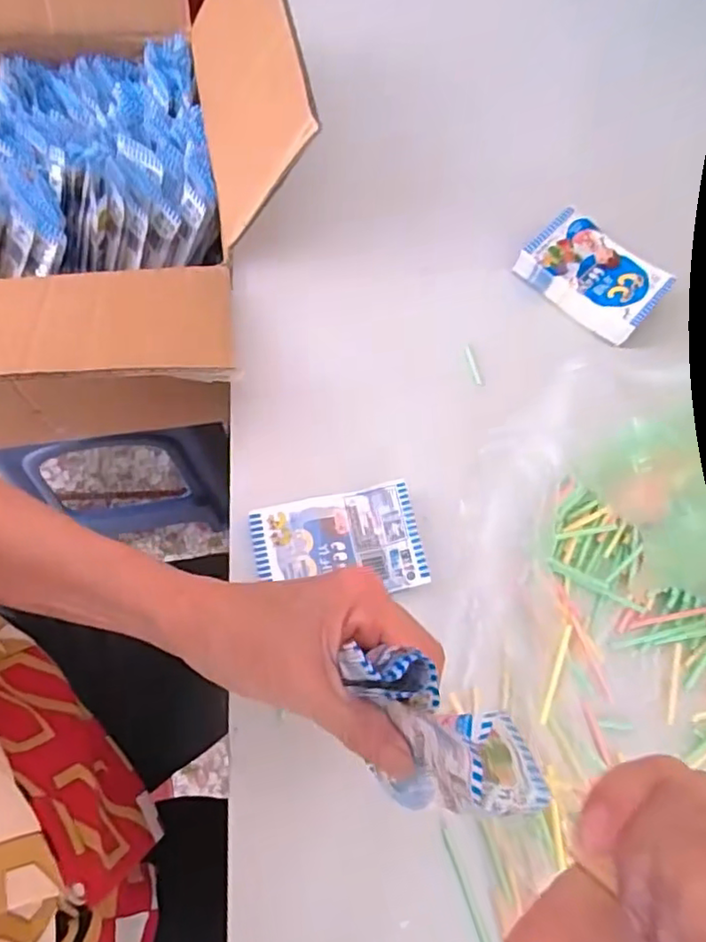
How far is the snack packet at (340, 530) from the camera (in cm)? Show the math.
Edge pixels: (253, 563), (419, 529)
True span ≈ 10.9 cm
Span in pixels = √((419 - 253)² + (563 - 529)²) = 169 px
Focal length ≈ 610 px
Depth = focal length · true span / span in pixels = 610 · 10.9 / 169 = 39.3 cm
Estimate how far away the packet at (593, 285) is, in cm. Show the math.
Edge pixels: (532, 237), (646, 317)
True span ≈ 10.8 cm
Span in pixels = √((646 - 532)² + (317 - 237)²) = 139 px
Depth = focal length · true span / span in pixels = 610 · 10.8 / 139 = 47.4 cm
